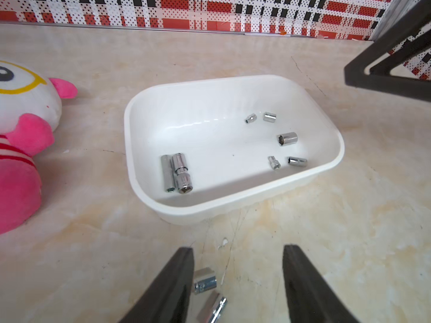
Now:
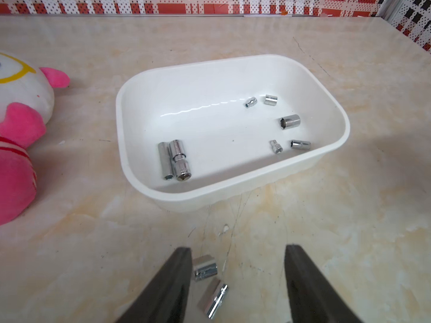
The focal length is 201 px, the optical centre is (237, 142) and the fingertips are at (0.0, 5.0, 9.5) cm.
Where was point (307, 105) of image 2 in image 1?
[304, 124]
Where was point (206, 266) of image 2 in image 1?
[206, 279]
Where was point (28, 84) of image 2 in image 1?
[39, 95]
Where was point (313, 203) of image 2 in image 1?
[309, 218]
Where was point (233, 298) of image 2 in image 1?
[231, 312]
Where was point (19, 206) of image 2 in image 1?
[24, 215]
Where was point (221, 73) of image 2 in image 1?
[224, 90]
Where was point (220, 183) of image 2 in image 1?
[221, 197]
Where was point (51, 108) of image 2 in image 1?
[58, 118]
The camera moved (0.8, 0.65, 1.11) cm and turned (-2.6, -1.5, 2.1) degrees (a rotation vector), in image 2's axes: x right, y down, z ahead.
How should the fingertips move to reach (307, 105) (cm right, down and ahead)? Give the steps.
Same point in image 1: (304, 124)
Lens distortion: small
Corrected for the turn = (304, 124) rotated by (2.6, 1.5, -2.1) degrees = (309, 112)
Shift in y = 112 - 105 = 7 px, too small to triangulate
Estimated depth ≈ 29.2 cm
Right of the camera ≈ 10.2 cm
Down from the camera ≈ -5.0 cm
Offset = (right, down, depth) - fingertips = (10.2, -5.0, 29.2) - (0.0, 5.0, 9.5) = (10.2, -10.0, 19.7) cm
If I closed now, would that point be between the fingertips? no
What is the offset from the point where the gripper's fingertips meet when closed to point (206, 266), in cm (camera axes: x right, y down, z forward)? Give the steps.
Same point in image 1: (206, 279)
Lens distortion: small, but non-square pixels can throw off triangulation
Estimated depth ≈ 18.0 cm
Right of the camera ≈ -2.7 cm
Down from the camera ≈ 10.4 cm
Offset = (right, down, depth) - fingertips = (-2.7, 10.4, 18.0) - (0.0, 5.0, 9.5) = (-2.7, 5.4, 8.5) cm
If I closed now, would that point be between the fingertips? no
